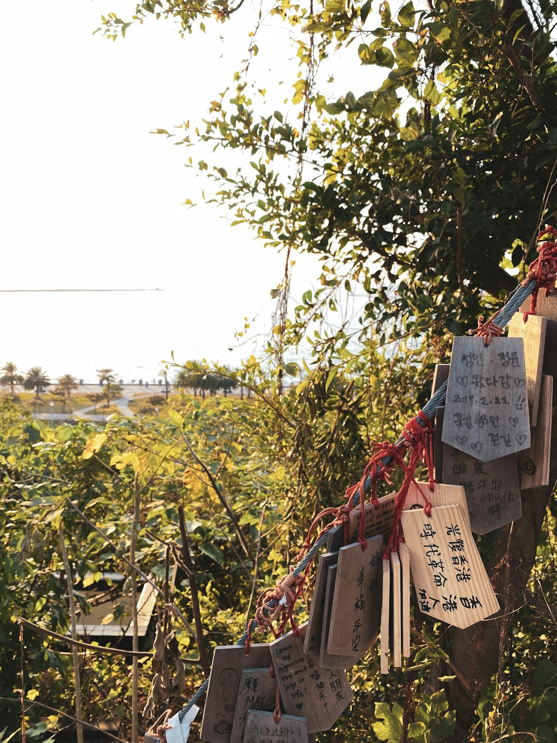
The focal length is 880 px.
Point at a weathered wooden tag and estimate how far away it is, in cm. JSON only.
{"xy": [356, 600], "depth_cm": 85.8}
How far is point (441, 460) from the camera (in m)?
0.908
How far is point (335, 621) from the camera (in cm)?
84.9
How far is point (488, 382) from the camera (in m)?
0.883
